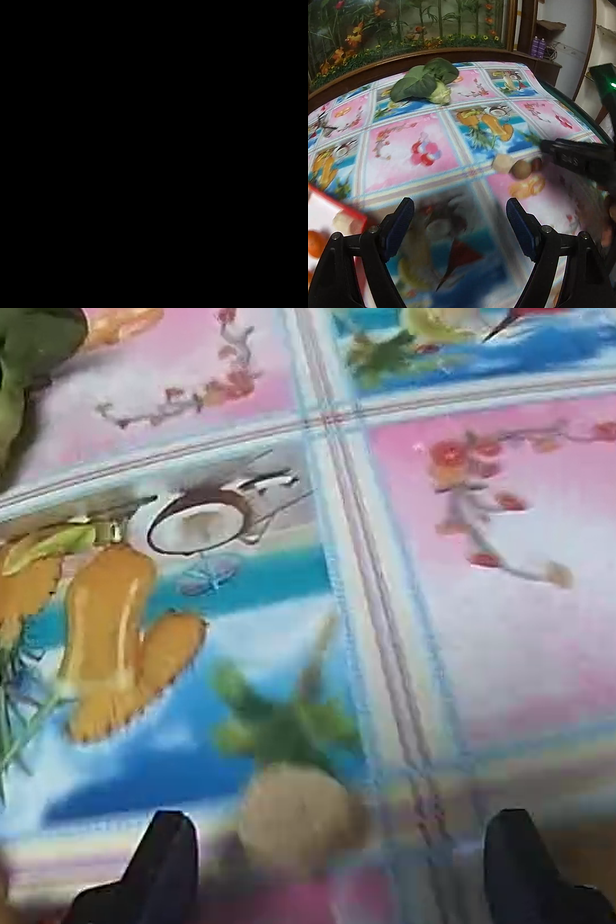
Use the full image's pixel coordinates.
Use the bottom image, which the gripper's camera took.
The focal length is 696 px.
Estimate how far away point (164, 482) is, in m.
0.213
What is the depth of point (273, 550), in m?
0.186
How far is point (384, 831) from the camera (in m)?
0.132
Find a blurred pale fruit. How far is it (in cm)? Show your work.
Pixel: (301, 820)
Edges: (244, 792), (344, 854)
Size in the image = √((344 - 244)² + (854 - 792)²) = 118 px
Real size ≈ 2.3 cm
Distance = focal length · real size / size in the image = 696 · 2.3 / 118 = 13.6 cm
